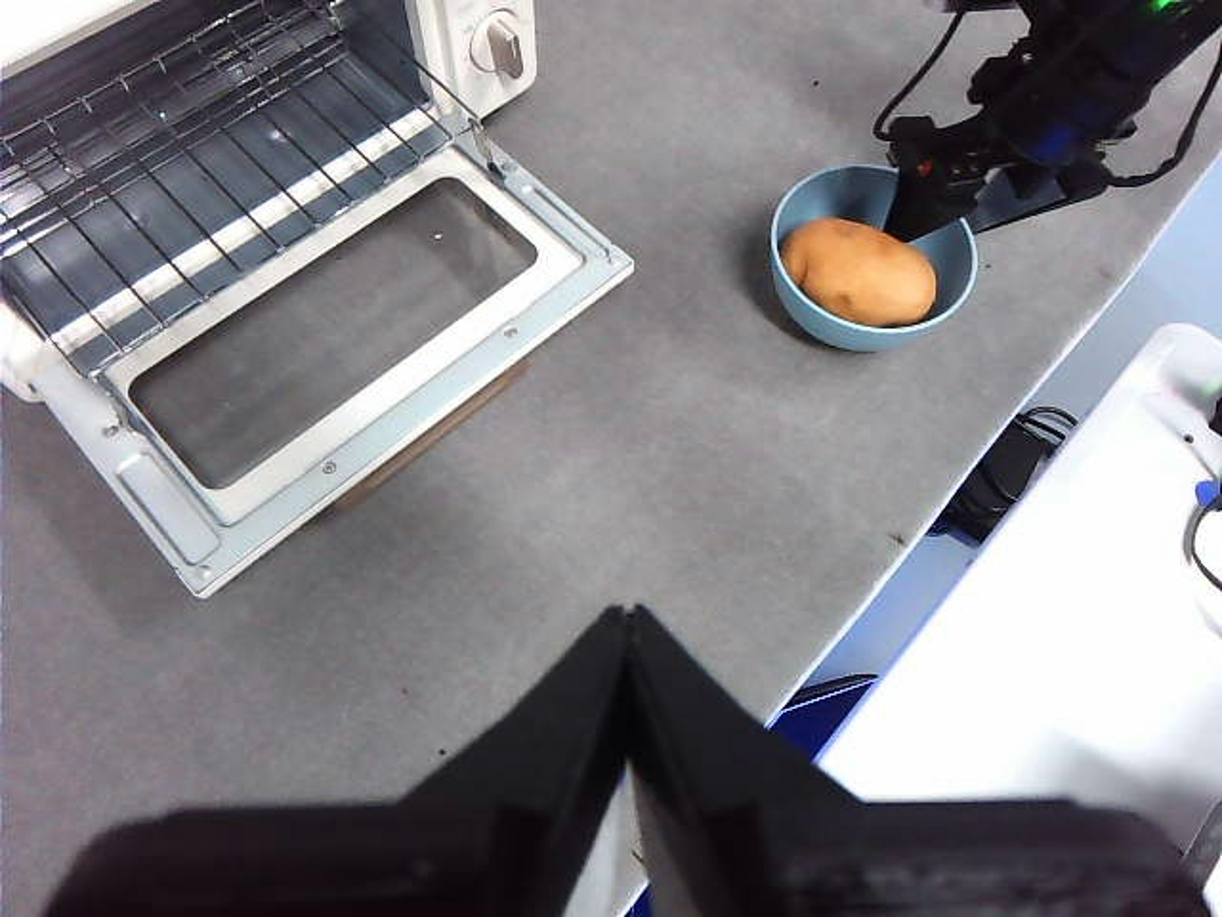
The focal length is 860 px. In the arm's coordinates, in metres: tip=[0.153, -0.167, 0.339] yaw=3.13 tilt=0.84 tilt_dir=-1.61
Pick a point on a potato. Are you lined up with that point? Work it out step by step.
Potato: pixel (862, 270)
Spot straight below the gripper: (606, 839)
Error right in the picture ≈ 0.145 m
Error up in the picture ≈ 0.297 m
Picture right, in the arm's axes = (cos(yaw), sin(yaw)) = (cos(3.13), sin(3.13)) = (-1.000, 0.012)
Picture up, in the arm's axes = (-sin(yaw), cos(yaw)) = (-0.012, -1.000)
Move = error right × picture right + error up × picture up = 0.145 × (-1.000, 0.012) + 0.297 × (-0.012, -1.000) = (-0.149, -0.295) m
Goal = tip + move = (0.153, -0.167) + (-0.149, -0.295) = (0.004, -0.462) m
Distance to move = √((-0.149)² + (-0.295)²) = 0.330 m
Lined up (within 0.02 m)? 0.330 ≥ 0.02, so no
